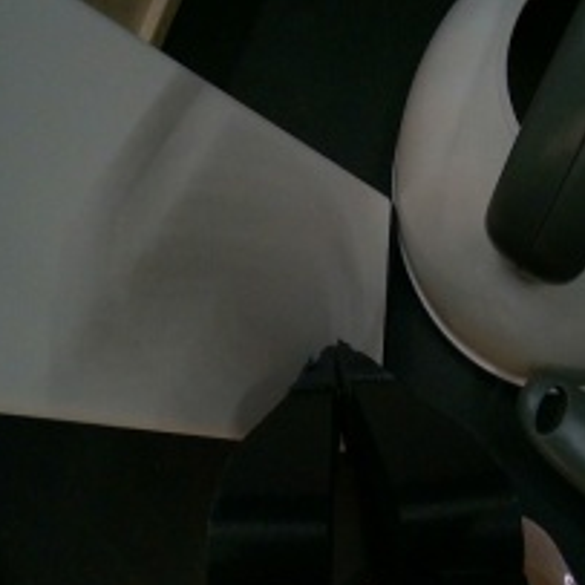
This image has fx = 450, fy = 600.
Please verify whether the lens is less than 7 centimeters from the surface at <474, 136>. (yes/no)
No.
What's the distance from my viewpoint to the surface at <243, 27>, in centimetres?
23.2
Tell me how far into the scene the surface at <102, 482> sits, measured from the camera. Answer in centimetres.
21.3
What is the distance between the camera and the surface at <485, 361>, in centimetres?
16.3
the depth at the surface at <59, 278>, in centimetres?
9.0
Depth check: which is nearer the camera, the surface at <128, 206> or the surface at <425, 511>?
surface at <425, 511>
